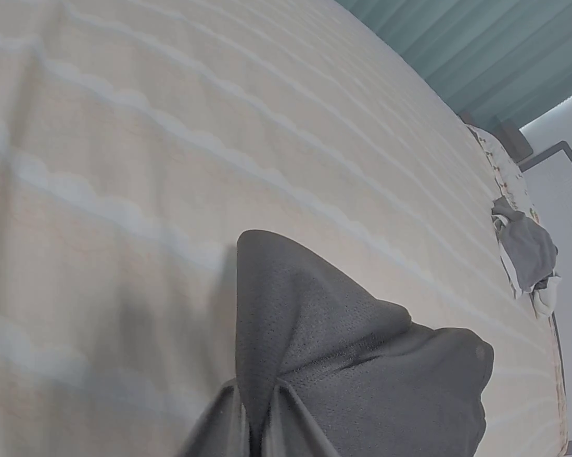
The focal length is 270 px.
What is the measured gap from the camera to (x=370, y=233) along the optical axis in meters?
0.240

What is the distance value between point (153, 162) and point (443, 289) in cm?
32.0

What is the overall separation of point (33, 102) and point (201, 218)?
4.91 inches

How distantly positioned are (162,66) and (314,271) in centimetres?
19.0

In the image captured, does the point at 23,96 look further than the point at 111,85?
No

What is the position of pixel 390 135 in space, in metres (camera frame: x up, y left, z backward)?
(0.140, -0.159, -0.390)

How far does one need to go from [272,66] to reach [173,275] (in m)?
0.257

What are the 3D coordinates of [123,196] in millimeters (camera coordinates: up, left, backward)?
(17, 84, -124)

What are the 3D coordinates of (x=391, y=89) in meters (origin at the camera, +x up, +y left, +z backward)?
(0.304, -0.235, -0.547)

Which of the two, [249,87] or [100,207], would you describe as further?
[249,87]

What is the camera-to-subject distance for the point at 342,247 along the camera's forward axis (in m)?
0.209

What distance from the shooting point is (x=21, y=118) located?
10.0 cm

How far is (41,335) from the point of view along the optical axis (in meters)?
0.078

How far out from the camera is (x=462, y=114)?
154.3 cm

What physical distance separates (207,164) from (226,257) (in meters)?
0.062

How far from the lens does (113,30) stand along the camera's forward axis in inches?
6.61

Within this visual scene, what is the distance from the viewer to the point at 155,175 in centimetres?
14.1

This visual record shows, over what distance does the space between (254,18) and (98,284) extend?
39.1 cm

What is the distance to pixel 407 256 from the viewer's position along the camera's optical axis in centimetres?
26.6

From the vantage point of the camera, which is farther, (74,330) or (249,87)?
(249,87)

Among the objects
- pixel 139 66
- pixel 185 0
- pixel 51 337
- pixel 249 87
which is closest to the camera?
pixel 51 337

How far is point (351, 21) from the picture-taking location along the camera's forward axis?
797 mm

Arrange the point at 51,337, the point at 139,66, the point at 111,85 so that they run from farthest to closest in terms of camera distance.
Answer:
the point at 139,66
the point at 111,85
the point at 51,337
